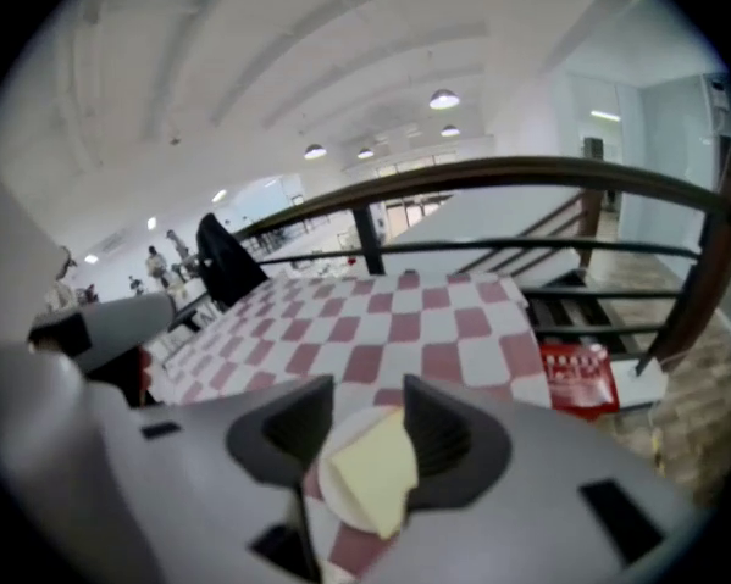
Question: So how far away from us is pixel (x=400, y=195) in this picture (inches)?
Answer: 19.5 in

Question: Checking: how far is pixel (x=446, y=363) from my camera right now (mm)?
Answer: 277 mm

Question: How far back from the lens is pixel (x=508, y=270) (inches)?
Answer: 61.4 in

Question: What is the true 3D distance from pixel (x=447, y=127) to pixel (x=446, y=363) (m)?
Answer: 6.880 m

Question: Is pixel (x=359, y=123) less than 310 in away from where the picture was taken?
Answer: yep

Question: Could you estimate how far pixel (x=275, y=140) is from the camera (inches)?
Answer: 161.7 in

